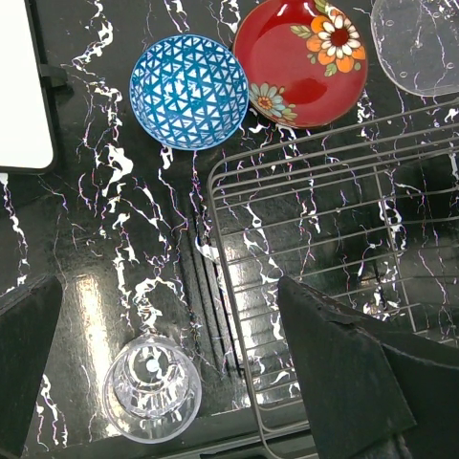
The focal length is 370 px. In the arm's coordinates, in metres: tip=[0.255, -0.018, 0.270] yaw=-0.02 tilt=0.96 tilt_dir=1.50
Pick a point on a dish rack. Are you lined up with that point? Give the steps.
Dish rack: at (358, 210)
Spot straight below the gripper: (154, 272)
Offset right in the image ≈ 0.235 m
Offset up in the image ≈ 0.074 m
Image right, in the arm's axes = (cos(yaw), sin(yaw)) = (cos(-0.02), sin(-0.02)) = (1.000, -0.020)
Image up, in the arm's axes = (-sin(yaw), cos(yaw)) = (0.020, 1.000)
Move = offset right × image right + offset up × image up = 0.235 × (1.000, -0.020) + 0.074 × (0.020, 1.000) = (0.236, 0.069) m
Target = tip + move = (0.255, -0.018) + (0.236, 0.069) = (0.491, 0.051) m
Distance to move = √(0.236² + 0.069²) = 0.246 m
Lined up (within 0.02 m)? 0.246 ≥ 0.02, so no
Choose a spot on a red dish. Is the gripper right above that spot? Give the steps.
Red dish: at (298, 48)
Spot straight below the gripper: (154, 272)
Offset right in the image ≈ 0.163 m
Offset up in the image ≈ 0.261 m
Image right, in the arm's axes = (cos(yaw), sin(yaw)) = (cos(-0.02), sin(-0.02)) = (1.000, -0.020)
Image up, in the arm's axes = (-sin(yaw), cos(yaw)) = (0.020, 1.000)
Move = offset right × image right + offset up × image up = 0.163 × (1.000, -0.020) + 0.261 × (0.020, 1.000) = (0.168, 0.258) m
Target = tip + move = (0.255, -0.018) + (0.168, 0.258) = (0.423, 0.240) m
Distance to move = √(0.168² + 0.258²) = 0.308 m
Lined up (within 0.02 m)? 0.308 ≥ 0.02, so no
